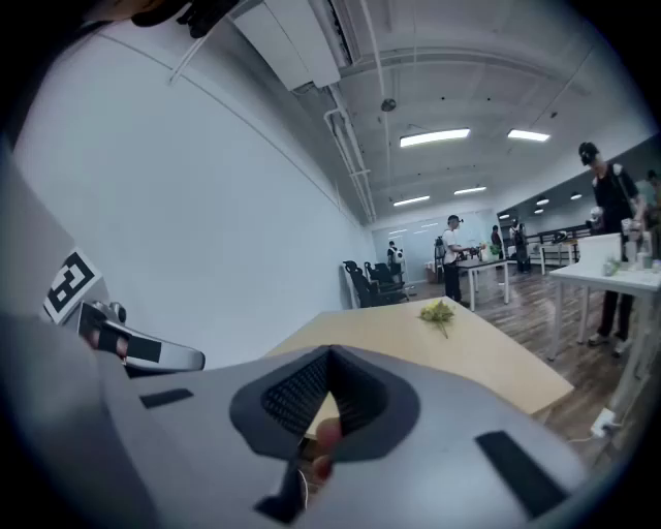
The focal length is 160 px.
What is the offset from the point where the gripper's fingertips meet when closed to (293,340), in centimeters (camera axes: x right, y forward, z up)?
(-20.4, 71.5, -36.2)

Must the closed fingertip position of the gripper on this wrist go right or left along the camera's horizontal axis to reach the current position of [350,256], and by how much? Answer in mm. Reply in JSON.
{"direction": "right", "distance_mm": 353}

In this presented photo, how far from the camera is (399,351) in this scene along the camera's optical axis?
1.709 ft

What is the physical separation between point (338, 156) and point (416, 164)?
95.99 inches

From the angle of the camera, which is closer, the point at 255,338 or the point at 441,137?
the point at 255,338

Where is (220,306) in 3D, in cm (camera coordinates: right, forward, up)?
(-44.4, 54.1, -15.9)

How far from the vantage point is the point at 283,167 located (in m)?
1.151

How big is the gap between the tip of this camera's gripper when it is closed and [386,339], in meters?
0.651

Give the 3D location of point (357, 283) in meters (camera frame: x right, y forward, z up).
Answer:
(0.344, 2.015, -0.221)

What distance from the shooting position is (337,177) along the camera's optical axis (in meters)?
3.035

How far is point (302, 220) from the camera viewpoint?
4.338 ft

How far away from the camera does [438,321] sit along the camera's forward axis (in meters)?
0.659

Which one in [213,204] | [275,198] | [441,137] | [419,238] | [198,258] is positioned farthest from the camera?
[419,238]

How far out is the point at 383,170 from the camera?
12.638 ft

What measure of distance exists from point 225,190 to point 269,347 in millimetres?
813

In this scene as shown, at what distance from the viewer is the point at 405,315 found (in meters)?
0.861

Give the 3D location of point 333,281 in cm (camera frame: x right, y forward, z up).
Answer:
(1.9, 177.6, -17.0)

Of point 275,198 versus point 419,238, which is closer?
point 275,198

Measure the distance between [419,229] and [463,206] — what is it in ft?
6.130

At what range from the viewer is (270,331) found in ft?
2.513

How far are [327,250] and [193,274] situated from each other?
4.651ft

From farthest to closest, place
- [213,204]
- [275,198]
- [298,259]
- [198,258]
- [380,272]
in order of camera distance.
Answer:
1. [380,272]
2. [298,259]
3. [275,198]
4. [213,204]
5. [198,258]

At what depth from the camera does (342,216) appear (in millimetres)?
2748

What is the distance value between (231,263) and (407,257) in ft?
17.153

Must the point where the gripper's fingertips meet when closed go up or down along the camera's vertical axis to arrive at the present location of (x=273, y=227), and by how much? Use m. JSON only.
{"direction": "up", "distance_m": 0.301}

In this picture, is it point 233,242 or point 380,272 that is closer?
point 233,242

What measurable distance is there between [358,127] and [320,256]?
2.610m
